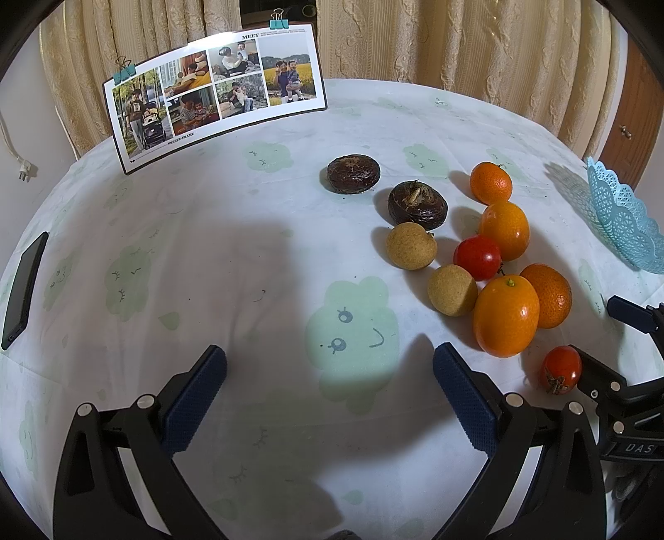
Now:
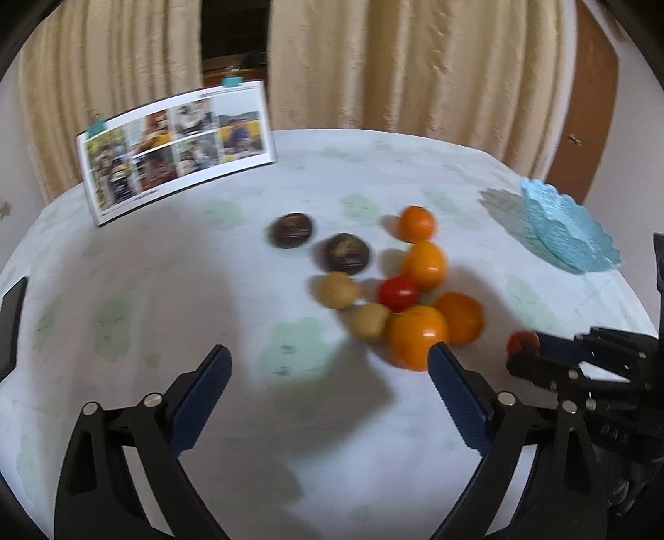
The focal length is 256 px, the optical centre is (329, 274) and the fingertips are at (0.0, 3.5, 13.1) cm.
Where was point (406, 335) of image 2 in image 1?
[497, 309]
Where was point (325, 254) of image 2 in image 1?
[392, 203]
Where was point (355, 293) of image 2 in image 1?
[432, 252]
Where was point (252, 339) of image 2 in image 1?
[298, 299]
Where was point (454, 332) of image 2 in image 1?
[545, 311]
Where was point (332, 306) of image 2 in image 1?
[401, 265]
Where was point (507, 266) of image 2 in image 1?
[578, 247]
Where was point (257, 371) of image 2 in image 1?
[303, 341]
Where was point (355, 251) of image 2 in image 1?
[428, 202]
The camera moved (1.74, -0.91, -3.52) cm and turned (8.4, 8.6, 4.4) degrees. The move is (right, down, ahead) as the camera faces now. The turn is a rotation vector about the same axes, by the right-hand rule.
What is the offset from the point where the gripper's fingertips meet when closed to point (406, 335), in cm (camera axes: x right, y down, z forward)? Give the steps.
In image 1: (497, 309)
Lens distortion: too large to triangulate
Estimated depth ≈ 13.2 cm
Right of the camera ≈ 4.2 cm
Down from the camera ≈ 3.4 cm
Offset = (right, down, depth) - fingertips = (4.2, 3.4, 13.2) - (0.0, 3.5, 13.1) = (4.2, -0.1, 0.1) cm
Between the fingers? maybe
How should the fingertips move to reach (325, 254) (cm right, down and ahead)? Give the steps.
In image 1: (392, 203)
Lens distortion: too large to triangulate
Estimated depth ≈ 20.0 cm
Right of the camera = (x - centre x) × depth / focal length = (325 - 329) × 20.0 / 256 = -0.3 cm
Down from the camera = (y - centre y) × depth / focal length = (254 - 274) × 20.0 / 256 = -1.6 cm
Offset = (right, down, depth) - fingertips = (-0.3, -1.6, 20.0) - (0.0, 3.5, 13.1) = (-0.3, -5.1, 6.9) cm
Between the fingers? no
